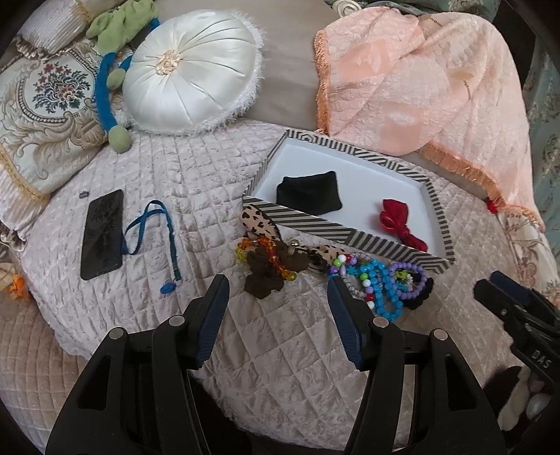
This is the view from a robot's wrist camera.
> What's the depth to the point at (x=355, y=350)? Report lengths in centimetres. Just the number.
6.9
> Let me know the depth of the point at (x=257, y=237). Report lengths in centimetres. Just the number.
25.6
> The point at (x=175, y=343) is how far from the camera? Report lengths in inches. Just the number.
2.5
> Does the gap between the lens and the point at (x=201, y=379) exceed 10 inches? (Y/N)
N.
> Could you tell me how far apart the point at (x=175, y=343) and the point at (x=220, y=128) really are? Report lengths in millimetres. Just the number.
512
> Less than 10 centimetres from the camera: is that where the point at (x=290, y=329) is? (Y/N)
N.
